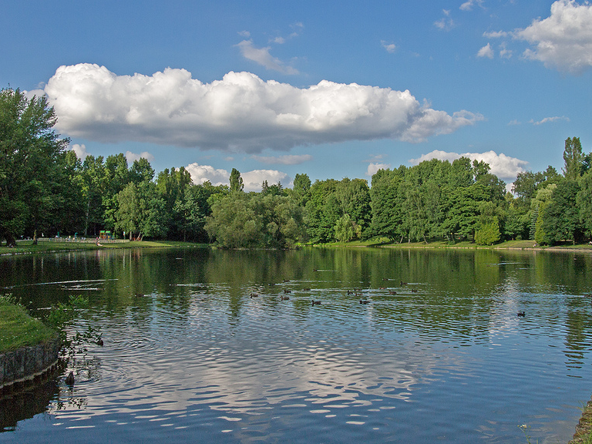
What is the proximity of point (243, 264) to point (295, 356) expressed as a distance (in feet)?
133

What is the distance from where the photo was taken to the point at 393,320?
21518mm

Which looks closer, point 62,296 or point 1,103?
point 62,296

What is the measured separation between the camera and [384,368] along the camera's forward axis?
14.0m

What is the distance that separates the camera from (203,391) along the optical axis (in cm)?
1206

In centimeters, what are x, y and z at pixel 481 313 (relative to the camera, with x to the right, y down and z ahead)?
(859, 423, 2322)

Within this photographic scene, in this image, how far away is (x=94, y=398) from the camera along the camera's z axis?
11.6 m

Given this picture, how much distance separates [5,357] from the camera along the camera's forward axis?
11473 mm

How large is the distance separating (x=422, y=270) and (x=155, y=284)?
2442 centimetres

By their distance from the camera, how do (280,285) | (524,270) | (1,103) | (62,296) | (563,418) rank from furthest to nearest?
(1,103)
(524,270)
(280,285)
(62,296)
(563,418)

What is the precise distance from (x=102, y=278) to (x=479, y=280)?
27586 mm

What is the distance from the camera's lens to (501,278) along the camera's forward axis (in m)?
38.7

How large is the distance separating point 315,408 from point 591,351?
10221 mm

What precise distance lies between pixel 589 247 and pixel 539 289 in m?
55.8

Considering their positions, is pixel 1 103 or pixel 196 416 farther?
pixel 1 103

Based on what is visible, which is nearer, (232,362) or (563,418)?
(563,418)

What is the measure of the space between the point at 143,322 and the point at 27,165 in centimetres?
5354

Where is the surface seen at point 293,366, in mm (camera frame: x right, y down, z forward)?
(-72, 4072, 14273)

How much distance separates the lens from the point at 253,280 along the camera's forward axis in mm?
37758

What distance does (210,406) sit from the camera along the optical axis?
437 inches

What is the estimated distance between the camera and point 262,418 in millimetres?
10421

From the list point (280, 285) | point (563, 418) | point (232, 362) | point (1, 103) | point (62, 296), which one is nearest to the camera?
point (563, 418)

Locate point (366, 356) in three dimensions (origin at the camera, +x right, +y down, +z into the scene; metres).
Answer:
(2.16, 4.10, 15.39)
